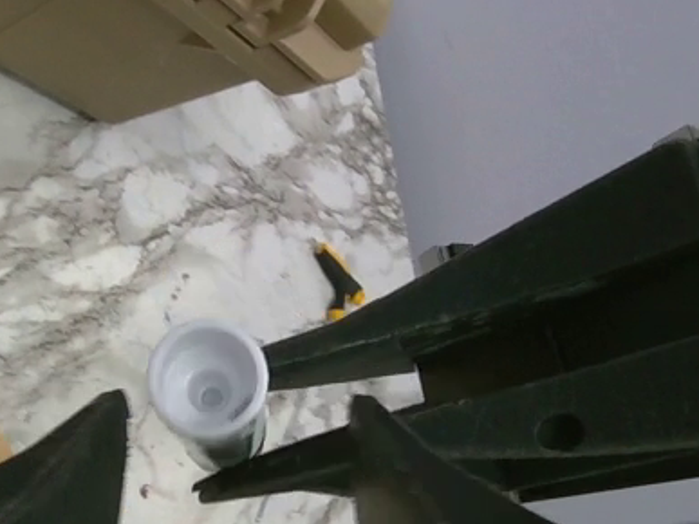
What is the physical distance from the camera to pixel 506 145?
2.623ft

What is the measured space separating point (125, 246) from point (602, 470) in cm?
37.2

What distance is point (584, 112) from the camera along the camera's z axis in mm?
757

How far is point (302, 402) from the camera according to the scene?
61.6 centimetres

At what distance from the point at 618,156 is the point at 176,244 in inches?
18.27

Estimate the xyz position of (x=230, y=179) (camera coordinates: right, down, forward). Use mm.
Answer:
(-98, -67, 579)

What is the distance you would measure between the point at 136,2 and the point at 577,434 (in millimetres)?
291

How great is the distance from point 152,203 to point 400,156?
420 mm

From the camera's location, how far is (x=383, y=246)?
78.3cm

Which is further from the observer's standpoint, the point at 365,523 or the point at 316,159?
the point at 316,159

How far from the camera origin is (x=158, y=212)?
1.651 feet

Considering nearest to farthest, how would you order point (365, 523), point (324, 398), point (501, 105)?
point (365, 523)
point (324, 398)
point (501, 105)

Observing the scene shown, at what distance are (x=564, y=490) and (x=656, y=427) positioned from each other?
0.057m

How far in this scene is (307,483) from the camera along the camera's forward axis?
0.165 metres

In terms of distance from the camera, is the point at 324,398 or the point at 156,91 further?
the point at 324,398

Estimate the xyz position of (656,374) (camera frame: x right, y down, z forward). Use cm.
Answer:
(6.0, 2.2, 14.4)

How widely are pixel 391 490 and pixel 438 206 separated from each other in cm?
76.1

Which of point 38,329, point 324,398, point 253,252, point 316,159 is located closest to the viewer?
point 38,329

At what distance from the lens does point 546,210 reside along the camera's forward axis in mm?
161

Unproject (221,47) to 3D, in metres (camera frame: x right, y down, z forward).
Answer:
(-0.061, -0.101, 0.338)

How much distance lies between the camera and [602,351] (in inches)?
6.58

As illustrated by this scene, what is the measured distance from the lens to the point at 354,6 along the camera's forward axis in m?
0.345

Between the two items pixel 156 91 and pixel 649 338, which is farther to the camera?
pixel 156 91
